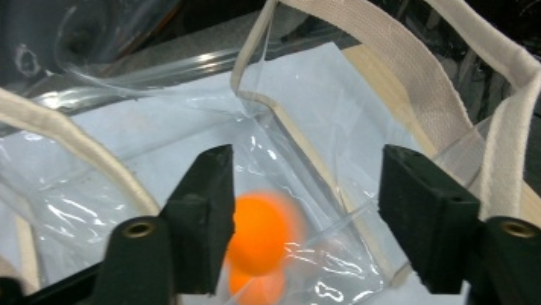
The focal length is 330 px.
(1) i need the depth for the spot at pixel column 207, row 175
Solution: 85 millimetres
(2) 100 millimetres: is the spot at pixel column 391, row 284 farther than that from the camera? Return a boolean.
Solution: true
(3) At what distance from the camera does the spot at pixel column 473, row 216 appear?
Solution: 67 millimetres
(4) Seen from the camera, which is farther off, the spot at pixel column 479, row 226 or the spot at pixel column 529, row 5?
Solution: the spot at pixel column 529, row 5
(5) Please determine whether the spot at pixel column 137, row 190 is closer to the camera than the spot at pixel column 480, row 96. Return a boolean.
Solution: true
